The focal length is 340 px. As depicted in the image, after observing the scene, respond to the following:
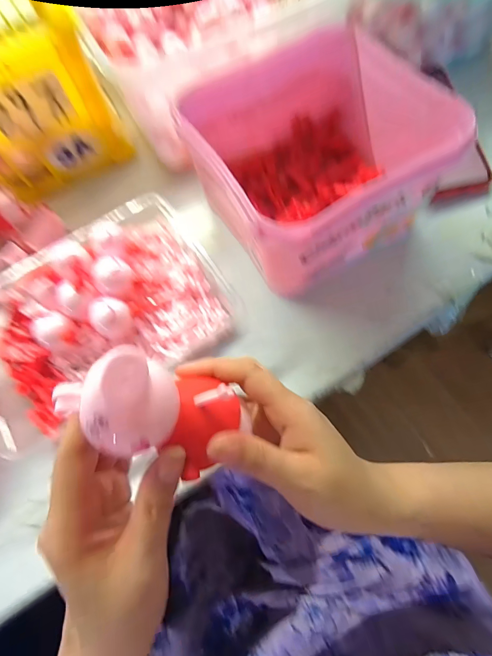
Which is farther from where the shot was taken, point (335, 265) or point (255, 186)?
point (255, 186)

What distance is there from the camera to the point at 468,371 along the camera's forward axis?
103.5cm

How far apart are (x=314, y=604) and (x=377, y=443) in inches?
29.69

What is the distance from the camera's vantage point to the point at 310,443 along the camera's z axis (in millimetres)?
194

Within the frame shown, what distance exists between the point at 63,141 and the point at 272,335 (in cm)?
33.0

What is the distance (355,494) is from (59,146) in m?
0.460

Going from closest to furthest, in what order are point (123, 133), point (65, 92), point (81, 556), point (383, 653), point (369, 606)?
1. point (81, 556)
2. point (383, 653)
3. point (369, 606)
4. point (65, 92)
5. point (123, 133)

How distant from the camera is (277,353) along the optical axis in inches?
12.31

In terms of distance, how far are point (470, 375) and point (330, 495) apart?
1.064 metres

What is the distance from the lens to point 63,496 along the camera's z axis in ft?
0.544

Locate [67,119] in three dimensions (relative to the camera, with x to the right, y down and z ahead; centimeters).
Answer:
(-19.6, -22.8, 37.1)

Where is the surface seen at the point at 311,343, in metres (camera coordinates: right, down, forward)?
(0.061, 0.014, 0.314)

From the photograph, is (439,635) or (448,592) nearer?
(439,635)

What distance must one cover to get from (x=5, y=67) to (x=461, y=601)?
668mm

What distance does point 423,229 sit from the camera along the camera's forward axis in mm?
350

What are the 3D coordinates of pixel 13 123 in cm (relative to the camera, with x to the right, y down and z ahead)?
(-24.2, -21.3, 35.1)

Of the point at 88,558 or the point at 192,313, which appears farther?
the point at 192,313

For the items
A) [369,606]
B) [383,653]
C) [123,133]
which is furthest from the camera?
[123,133]

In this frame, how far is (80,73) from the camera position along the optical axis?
0.347 metres

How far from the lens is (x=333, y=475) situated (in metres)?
0.193

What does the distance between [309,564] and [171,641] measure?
222 mm

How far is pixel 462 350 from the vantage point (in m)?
1.003

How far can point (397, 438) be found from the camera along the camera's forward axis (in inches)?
38.96
